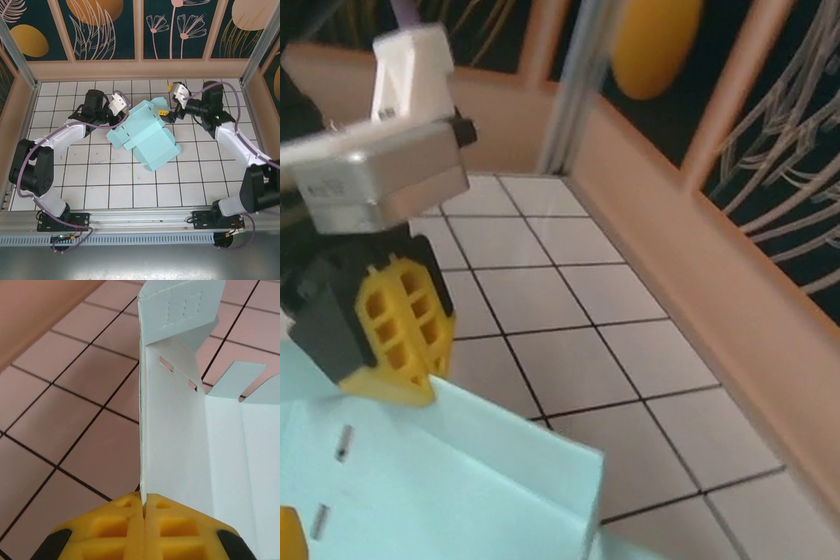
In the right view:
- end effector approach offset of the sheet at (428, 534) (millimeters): 126
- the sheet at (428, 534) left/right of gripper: left
